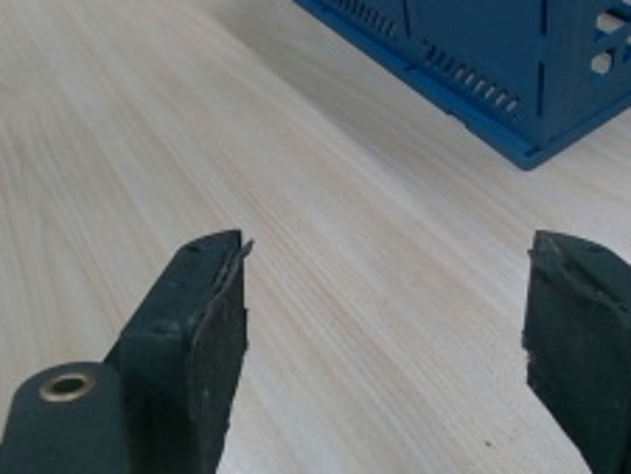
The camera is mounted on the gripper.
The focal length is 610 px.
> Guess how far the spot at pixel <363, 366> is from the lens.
About 0.203 meters.
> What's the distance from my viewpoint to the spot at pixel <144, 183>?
About 0.292 meters.
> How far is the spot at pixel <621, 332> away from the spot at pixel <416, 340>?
About 0.135 meters.
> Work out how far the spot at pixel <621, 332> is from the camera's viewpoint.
About 0.072 meters.
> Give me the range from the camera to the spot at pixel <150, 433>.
About 0.073 meters.
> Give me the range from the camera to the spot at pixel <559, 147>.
About 0.240 meters.
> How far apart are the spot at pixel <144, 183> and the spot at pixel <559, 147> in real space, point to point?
About 0.186 meters.
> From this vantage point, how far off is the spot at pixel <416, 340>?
About 0.204 meters.
